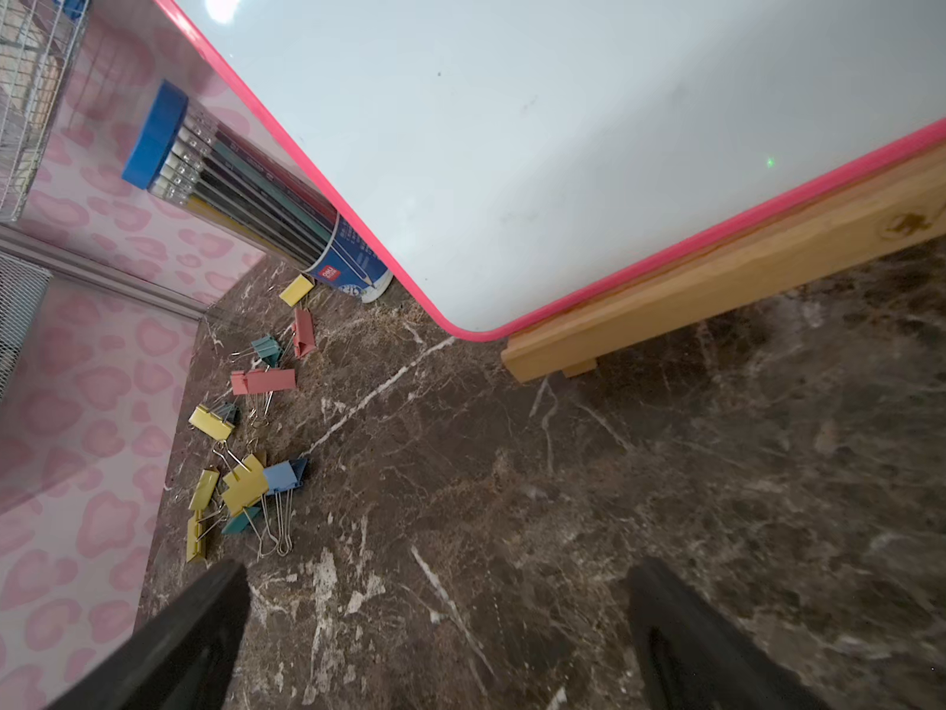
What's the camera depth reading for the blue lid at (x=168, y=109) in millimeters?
~245 millimetres
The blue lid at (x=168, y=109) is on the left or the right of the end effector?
left
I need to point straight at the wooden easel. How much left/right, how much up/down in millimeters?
right 137 millimetres and up 72 millimetres
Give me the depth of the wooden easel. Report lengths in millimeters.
~116 millimetres
